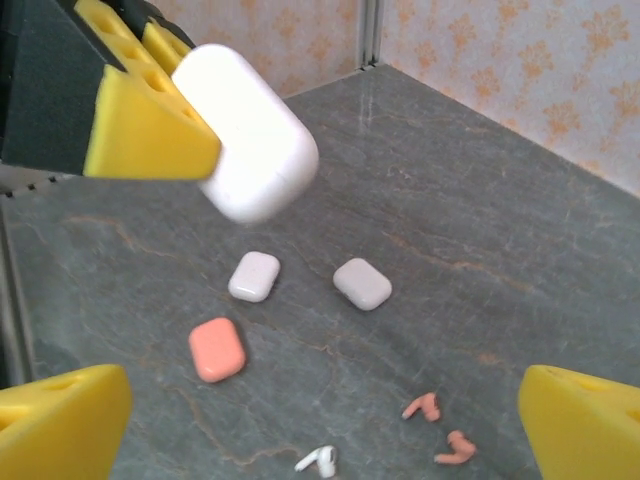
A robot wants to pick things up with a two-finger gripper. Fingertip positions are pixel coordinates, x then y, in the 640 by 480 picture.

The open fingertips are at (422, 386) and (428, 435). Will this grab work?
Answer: Yes

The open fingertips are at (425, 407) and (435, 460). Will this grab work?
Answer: No

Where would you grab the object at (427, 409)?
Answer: [[420, 386], [425, 435]]

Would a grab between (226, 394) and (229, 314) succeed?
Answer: Yes

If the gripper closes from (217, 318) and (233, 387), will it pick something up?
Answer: Yes

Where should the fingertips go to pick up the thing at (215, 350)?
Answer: [[185, 368], [251, 338]]

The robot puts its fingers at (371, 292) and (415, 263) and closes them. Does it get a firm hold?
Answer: No

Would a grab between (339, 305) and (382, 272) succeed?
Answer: Yes

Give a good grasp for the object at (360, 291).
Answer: [[336, 305], [384, 271]]

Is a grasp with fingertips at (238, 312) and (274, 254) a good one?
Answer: Yes

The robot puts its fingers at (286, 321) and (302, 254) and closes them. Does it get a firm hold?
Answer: No

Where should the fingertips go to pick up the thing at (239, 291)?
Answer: [[230, 274], [283, 288]]

